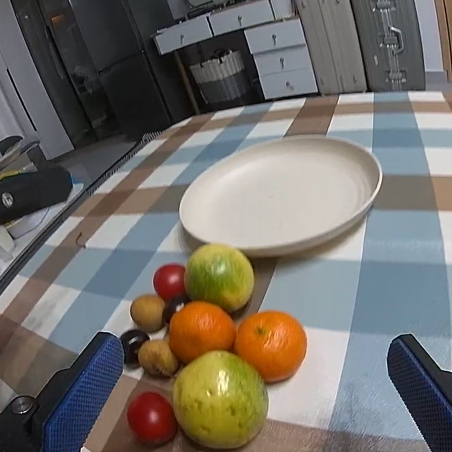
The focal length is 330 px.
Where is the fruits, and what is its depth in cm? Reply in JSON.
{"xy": [212, 331], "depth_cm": 18.1}
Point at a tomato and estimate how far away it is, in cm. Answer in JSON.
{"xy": [151, 416], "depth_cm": 15.5}
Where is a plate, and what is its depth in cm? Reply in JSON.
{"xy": [281, 194], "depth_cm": 32.7}
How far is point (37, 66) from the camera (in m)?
2.20
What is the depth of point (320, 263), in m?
0.24
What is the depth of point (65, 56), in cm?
210.3
